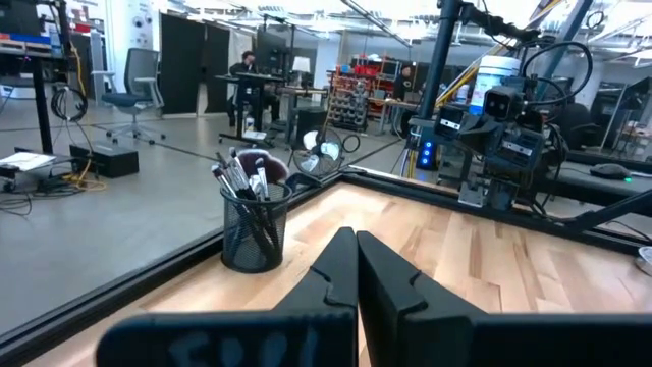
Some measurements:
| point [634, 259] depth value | 45.0 cm. |
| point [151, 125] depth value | 345.2 cm. |
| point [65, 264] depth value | 147.7 cm. |
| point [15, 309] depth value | 123.7 cm. |
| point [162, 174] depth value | 240.9 cm. |
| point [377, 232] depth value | 43.4 cm. |
